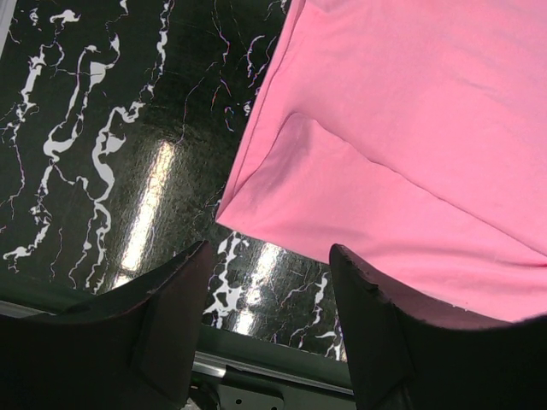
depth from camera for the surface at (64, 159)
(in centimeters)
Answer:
Looks like 29.5 centimeters.
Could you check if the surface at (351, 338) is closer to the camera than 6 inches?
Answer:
Yes
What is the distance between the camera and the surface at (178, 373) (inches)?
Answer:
It's about 4.1 inches away.
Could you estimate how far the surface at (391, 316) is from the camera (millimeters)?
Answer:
Approximately 76 millimeters.
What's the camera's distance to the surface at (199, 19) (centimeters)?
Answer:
Close to 29.5 centimeters.
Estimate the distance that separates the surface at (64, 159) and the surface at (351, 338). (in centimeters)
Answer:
Somewhere around 29.4 centimeters.
